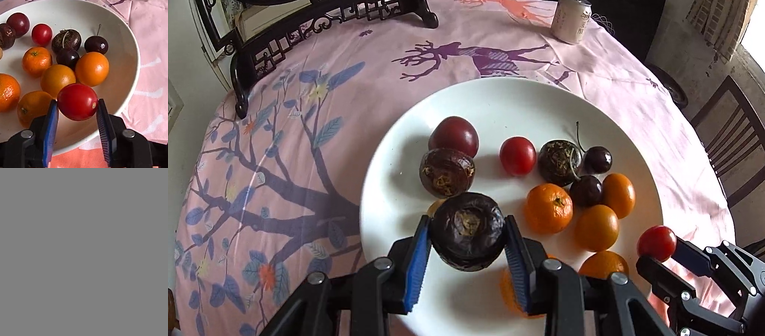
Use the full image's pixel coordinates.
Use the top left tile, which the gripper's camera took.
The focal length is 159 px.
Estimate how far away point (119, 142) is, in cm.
7.2
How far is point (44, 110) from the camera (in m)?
0.13
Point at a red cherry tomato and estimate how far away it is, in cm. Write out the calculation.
Location: (77, 101)
Opposite edges: (73, 83), (82, 120)
Size in pixels = √((82 - 73)² + (120 - 83)²) = 38 px
Real size ≈ 2.8 cm
Distance from the camera = focal length · real size / size in pixels = 159 · 2.8 / 38 = 11.7 cm
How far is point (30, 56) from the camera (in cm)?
18.0
